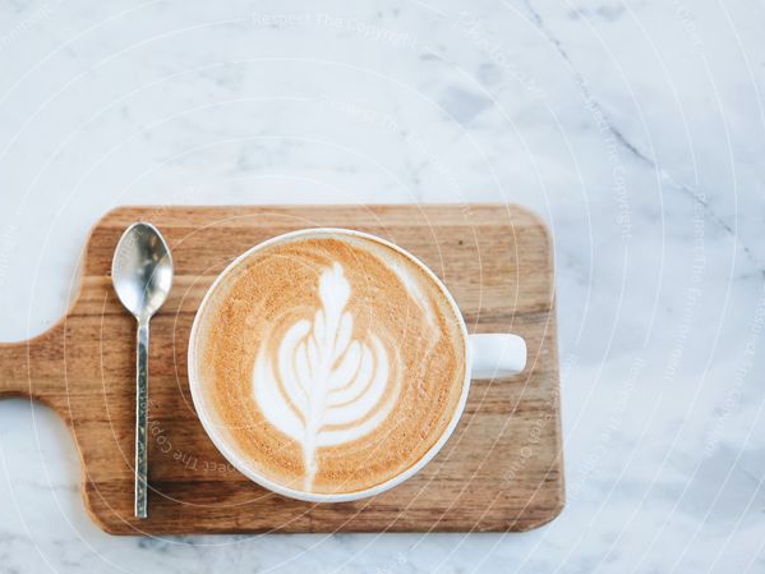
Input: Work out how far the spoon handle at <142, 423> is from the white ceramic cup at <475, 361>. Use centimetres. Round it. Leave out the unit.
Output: 14
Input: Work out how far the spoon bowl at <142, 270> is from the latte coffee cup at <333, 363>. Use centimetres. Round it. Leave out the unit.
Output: 10
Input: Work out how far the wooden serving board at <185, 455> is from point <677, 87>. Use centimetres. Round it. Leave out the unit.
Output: 28
